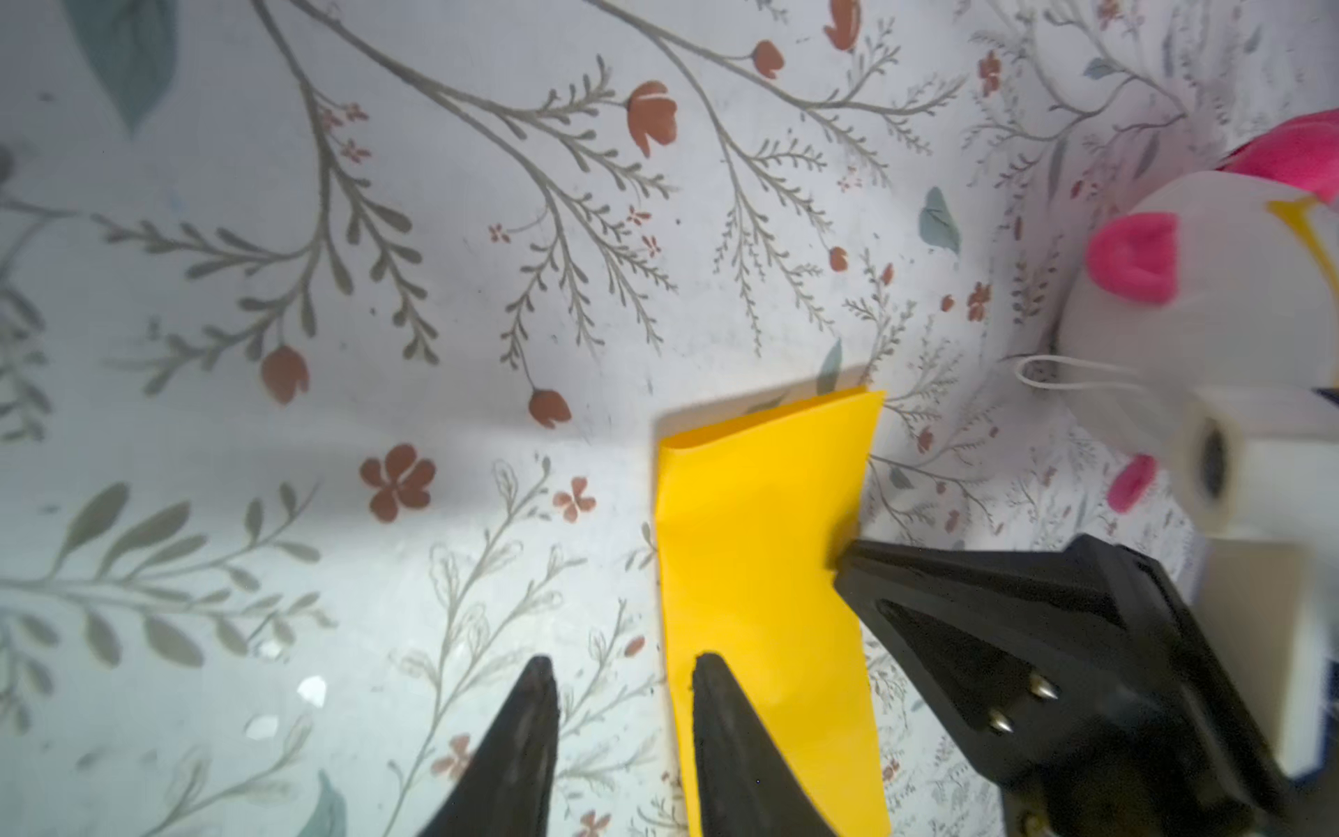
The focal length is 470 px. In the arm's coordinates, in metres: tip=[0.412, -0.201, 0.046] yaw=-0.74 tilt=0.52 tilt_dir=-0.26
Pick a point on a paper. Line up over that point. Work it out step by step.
Paper: at (760, 478)
Spot straight below the gripper: (554, 571)
Error right in the picture ≈ 0.072 m
Error up in the picture ≈ 0.014 m
Picture right, in the arm's axes = (cos(yaw), sin(yaw)) = (cos(-0.74), sin(-0.74)) = (0.738, -0.674)
Picture up, in the arm's axes = (-sin(yaw), cos(yaw)) = (0.674, 0.738)
Move = error right * picture right + error up * picture up = 0.072 * (0.738, -0.674) + 0.014 * (0.674, 0.738) = (0.063, -0.038) m
Goal = tip + move = (0.412, -0.201) + (0.063, -0.038) = (0.475, -0.239) m
Distance to move = sqrt(0.063^2 + (-0.038)^2) = 0.074 m
Already lined up (within 0.02 m)? 0.074 >= 0.02, so no
